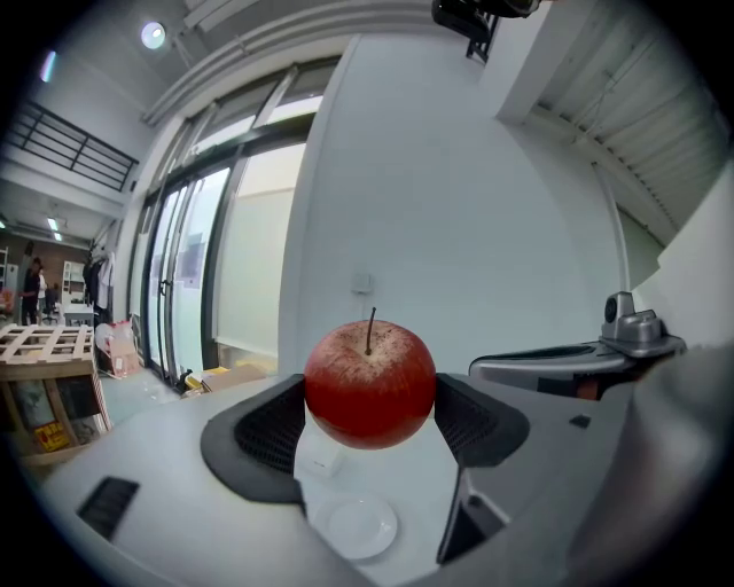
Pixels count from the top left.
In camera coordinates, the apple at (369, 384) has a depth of 8.9 centimetres.
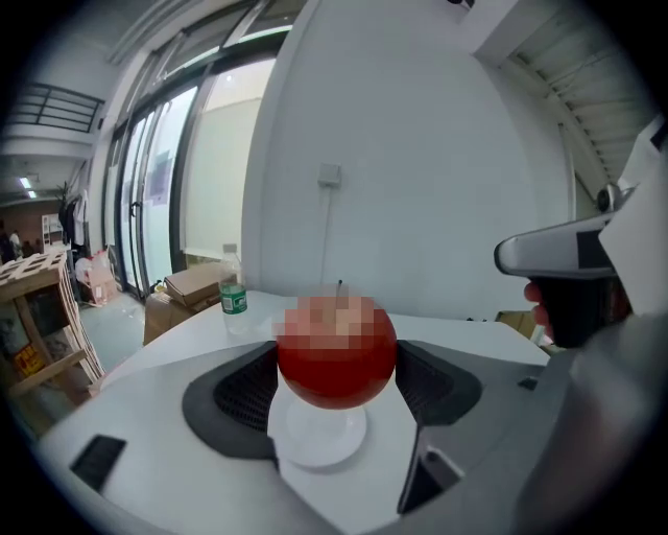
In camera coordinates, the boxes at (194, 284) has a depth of 47.3 centimetres.
